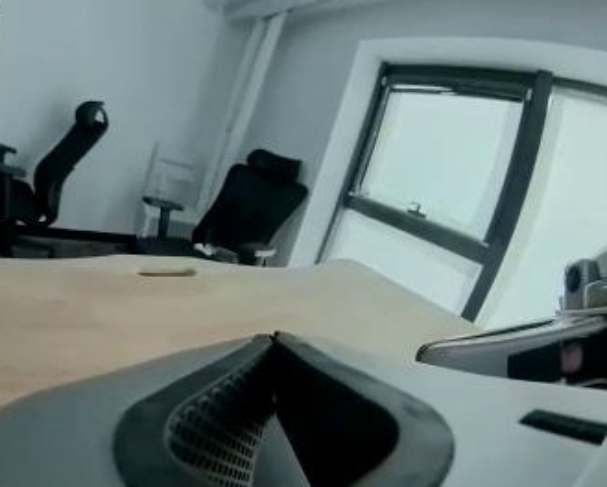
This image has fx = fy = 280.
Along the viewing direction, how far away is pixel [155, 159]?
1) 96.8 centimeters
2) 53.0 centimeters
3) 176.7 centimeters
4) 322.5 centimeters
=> 3
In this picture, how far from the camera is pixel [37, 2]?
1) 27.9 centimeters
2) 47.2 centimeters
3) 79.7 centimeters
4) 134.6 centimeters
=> 3
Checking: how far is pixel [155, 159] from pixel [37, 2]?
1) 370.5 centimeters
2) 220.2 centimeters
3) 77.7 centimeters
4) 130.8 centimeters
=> 4
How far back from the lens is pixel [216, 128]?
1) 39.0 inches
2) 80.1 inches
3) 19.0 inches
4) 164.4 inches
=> 2
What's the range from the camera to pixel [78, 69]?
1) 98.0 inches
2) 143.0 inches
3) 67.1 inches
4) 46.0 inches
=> 4
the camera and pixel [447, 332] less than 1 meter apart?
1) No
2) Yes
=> 2
